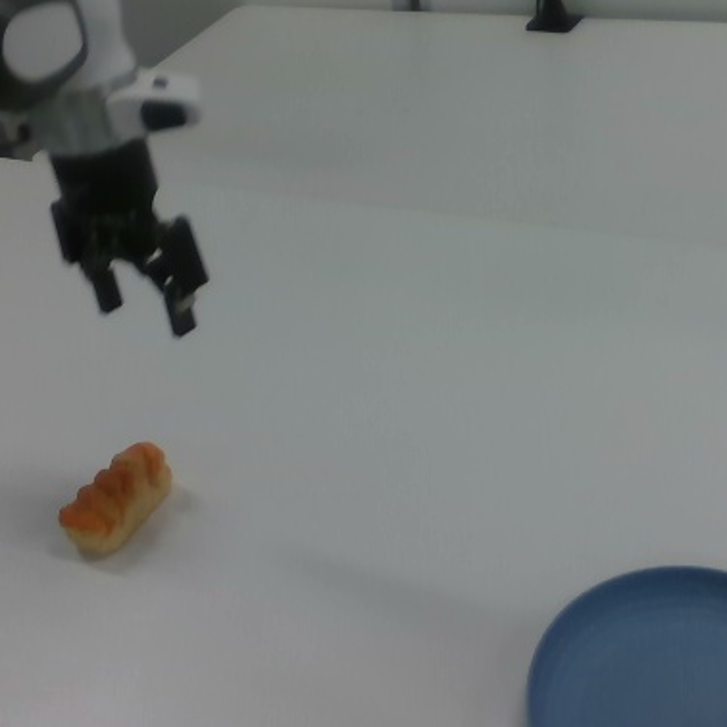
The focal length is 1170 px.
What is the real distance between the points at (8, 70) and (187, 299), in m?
0.25
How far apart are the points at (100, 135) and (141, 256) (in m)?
0.11
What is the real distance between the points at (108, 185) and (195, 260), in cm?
8.7
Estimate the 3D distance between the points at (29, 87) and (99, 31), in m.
0.09
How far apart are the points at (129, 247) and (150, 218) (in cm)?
2.8
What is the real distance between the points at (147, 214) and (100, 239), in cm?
5.5
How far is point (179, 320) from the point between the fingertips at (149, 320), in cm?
5.4
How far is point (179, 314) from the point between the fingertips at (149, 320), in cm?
5.8
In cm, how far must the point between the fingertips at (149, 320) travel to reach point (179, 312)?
6.0
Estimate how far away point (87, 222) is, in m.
0.94
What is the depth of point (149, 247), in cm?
91.8
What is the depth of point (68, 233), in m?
0.96
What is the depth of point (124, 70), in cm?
85.6
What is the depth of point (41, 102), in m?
0.84
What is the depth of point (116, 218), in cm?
90.8
